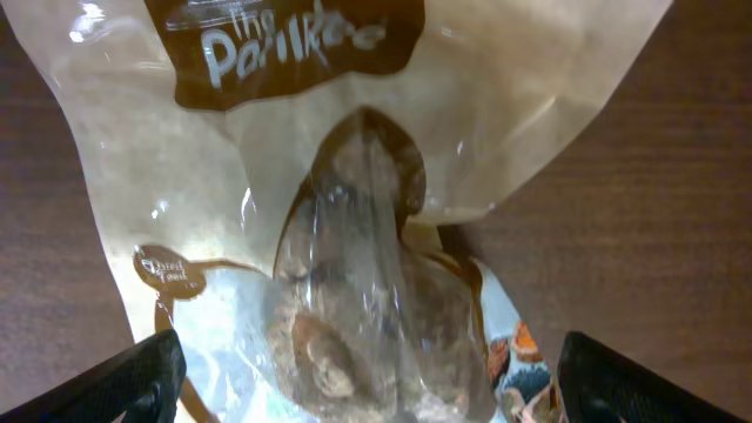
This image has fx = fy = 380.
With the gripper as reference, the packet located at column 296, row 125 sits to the left.
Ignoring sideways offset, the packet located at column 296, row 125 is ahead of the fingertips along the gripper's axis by 2.9 centimeters.
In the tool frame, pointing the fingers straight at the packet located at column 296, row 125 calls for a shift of 2.0 centimeters left and 5.0 centimeters up.
